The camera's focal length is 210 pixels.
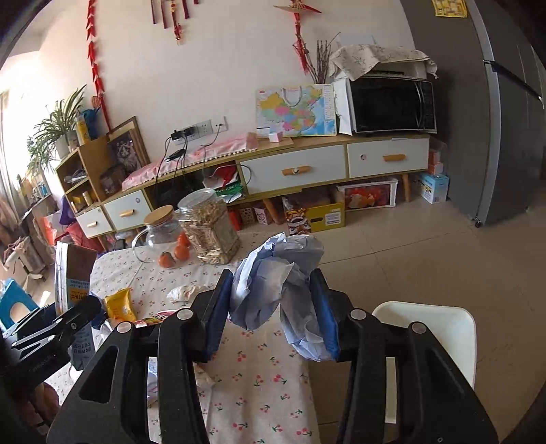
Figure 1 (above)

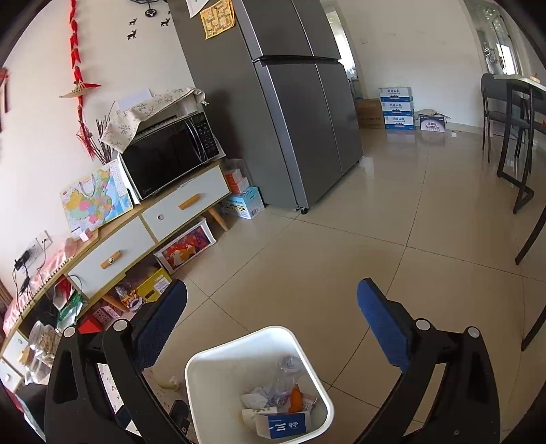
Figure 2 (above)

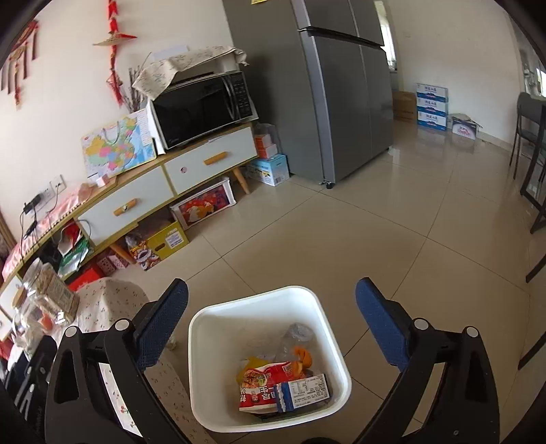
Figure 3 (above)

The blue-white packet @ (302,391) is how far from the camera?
273 mm.

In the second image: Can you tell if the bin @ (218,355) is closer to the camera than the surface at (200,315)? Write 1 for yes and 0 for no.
1

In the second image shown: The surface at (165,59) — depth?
874 mm.

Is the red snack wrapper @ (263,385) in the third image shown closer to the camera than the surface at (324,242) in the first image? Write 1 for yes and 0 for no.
1

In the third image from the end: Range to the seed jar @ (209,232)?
404 mm.

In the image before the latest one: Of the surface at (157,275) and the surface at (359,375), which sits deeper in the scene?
The surface at (157,275).

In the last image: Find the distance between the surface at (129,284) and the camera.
458 mm.

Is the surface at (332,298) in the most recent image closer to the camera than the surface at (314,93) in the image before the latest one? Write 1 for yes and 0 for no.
1

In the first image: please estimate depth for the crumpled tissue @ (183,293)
353 mm.

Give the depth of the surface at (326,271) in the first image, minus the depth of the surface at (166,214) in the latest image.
-292 mm.

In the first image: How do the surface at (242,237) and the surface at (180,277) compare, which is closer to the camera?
The surface at (180,277).

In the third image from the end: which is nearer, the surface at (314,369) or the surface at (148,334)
The surface at (148,334).

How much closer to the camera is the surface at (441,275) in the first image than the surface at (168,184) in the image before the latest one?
327 mm.

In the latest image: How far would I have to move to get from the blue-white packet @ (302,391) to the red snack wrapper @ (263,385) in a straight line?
76 mm.

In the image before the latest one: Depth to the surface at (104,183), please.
796 mm.

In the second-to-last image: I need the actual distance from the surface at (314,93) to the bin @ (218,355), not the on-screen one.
1156 mm.

